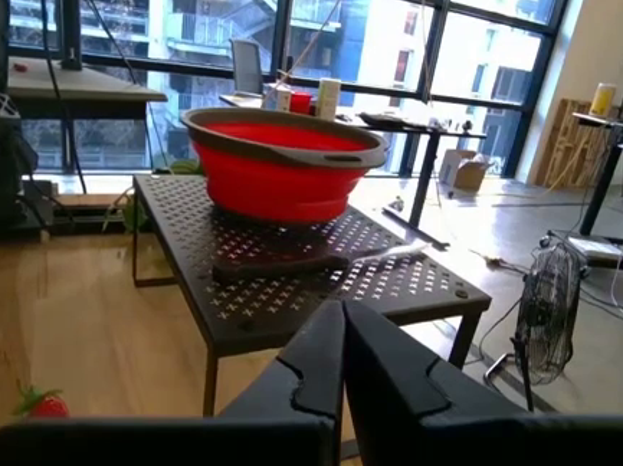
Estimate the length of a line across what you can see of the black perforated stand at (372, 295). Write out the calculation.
Real size ≈ 22.1 cm
Edge pixels: (184, 295), (487, 295)
Size in the image = 487 − 184 = 303 px
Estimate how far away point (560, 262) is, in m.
1.778
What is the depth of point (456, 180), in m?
4.508
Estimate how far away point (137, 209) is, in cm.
61.2
